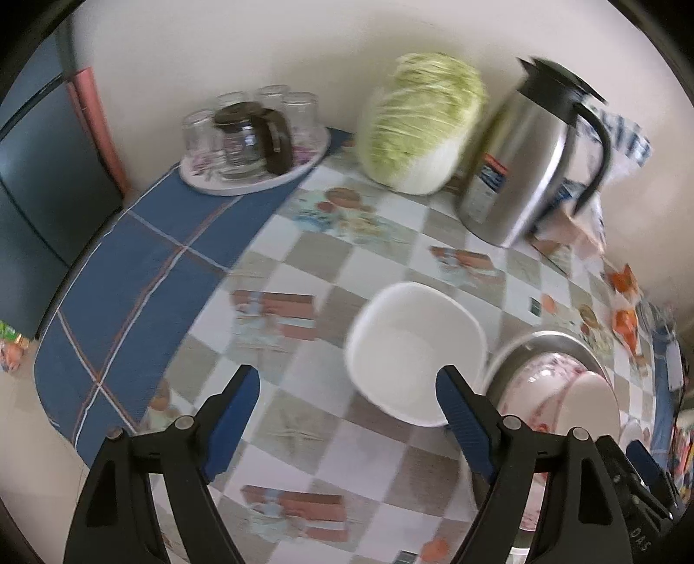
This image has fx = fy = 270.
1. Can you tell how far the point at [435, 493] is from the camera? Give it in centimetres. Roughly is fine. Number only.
19
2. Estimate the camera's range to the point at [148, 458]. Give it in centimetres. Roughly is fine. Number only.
5
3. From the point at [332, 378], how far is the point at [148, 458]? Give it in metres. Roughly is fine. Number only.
0.20
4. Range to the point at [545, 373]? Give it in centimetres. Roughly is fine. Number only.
21
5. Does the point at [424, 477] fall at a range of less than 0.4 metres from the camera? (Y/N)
Y
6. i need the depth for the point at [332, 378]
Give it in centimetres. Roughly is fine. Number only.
24
